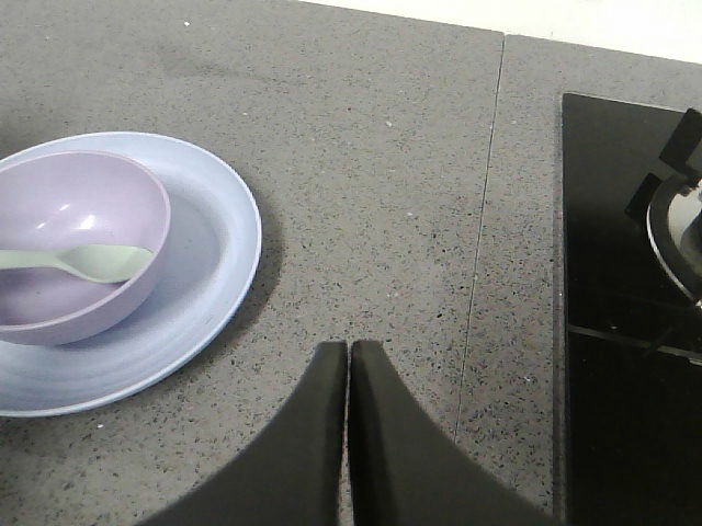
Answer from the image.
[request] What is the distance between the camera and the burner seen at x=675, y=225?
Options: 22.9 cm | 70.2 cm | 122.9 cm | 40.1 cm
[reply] 40.1 cm
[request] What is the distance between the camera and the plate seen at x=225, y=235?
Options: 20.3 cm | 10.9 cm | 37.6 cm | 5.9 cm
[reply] 37.6 cm
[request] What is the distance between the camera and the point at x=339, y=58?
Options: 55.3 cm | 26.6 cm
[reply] 55.3 cm
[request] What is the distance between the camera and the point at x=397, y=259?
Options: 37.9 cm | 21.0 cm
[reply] 37.9 cm
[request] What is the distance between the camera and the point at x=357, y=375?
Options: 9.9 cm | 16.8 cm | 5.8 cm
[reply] 9.9 cm
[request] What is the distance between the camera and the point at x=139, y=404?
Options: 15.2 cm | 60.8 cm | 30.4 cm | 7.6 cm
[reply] 30.4 cm
